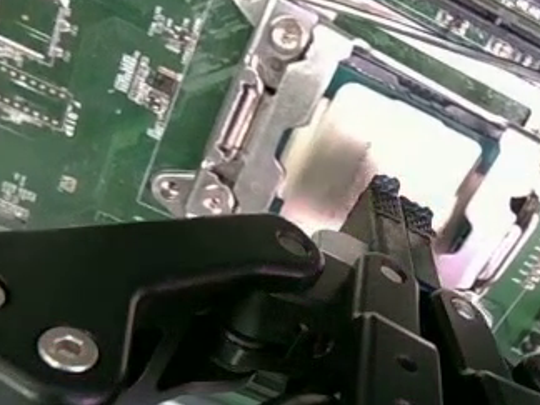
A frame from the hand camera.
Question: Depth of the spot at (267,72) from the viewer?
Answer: 6.3 inches.

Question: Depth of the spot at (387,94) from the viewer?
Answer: 6.2 inches.

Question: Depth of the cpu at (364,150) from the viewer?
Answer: 6.3 inches.

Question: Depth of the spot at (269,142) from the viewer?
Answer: 6.5 inches.

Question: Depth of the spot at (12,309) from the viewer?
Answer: 2.9 inches.

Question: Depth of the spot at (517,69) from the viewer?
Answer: 6.1 inches.

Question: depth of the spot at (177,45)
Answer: 6.5 inches.

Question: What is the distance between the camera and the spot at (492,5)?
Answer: 5.9 inches.

